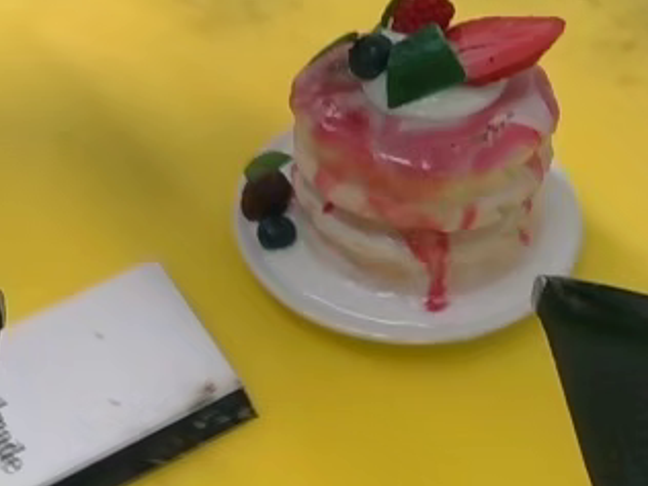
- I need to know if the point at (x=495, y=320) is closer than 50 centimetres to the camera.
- yes
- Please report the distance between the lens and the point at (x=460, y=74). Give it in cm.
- It's roughly 24.5 centimetres from the lens.
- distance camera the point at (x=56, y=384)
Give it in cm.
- It's about 25.8 centimetres away.
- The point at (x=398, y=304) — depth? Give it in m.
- 0.271 metres.
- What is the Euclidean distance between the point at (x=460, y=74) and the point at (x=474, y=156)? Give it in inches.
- 1.0 inches
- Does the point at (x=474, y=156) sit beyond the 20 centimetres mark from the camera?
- yes
